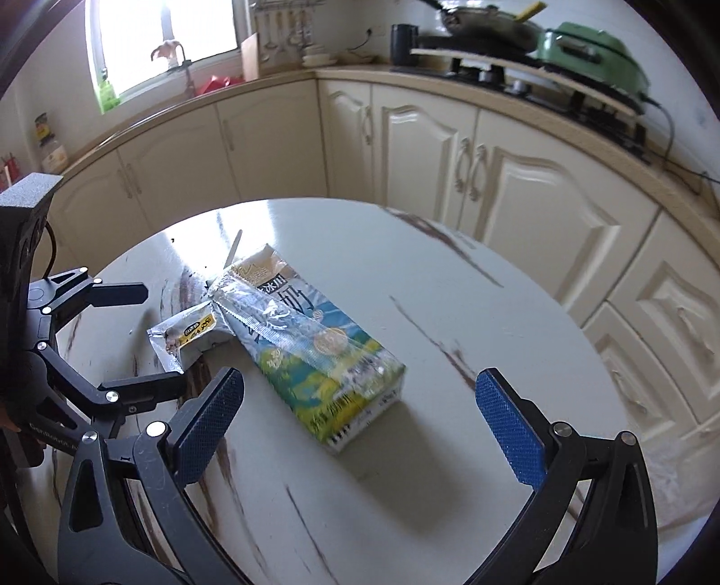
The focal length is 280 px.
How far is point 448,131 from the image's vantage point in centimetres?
54.6

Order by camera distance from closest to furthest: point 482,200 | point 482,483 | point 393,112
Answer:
1. point 482,483
2. point 482,200
3. point 393,112

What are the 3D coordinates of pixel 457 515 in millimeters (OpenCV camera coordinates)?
(48, 107, 94)

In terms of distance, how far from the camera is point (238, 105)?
0.831 metres

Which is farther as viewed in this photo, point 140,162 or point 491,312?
point 140,162

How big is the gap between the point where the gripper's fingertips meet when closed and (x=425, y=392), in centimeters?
4.1

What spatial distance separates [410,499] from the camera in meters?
0.103

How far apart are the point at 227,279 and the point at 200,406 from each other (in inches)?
3.40

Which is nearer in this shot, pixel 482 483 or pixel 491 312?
pixel 482 483

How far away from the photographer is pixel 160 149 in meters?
0.758

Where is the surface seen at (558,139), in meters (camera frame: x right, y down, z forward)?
(0.345, -0.260, 0.331)

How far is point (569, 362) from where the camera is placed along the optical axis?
0.460 feet

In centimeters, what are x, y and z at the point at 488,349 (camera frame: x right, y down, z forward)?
(8.0, 3.6, 15.4)

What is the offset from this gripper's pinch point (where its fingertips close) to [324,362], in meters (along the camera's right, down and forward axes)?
(-0.015, -0.007, -0.018)

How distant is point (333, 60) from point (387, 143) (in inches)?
36.05

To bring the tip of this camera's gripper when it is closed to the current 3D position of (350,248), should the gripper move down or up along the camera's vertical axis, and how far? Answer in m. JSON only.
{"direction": "up", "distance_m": 0.070}

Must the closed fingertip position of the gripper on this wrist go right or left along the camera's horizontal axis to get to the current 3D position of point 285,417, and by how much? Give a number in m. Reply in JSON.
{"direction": "left", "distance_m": 0.039}

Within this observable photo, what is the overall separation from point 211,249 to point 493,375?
24.2 centimetres

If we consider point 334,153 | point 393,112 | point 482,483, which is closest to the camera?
point 482,483

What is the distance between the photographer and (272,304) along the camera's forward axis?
0.134m

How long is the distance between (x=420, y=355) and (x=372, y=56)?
5.727 feet

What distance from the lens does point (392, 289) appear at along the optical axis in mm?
189

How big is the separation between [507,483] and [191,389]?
0.186 m

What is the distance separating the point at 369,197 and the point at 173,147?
0.814 metres

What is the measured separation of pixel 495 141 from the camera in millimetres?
454

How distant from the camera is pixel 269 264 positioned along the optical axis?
0.155 meters

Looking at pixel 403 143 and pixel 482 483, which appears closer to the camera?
pixel 482 483
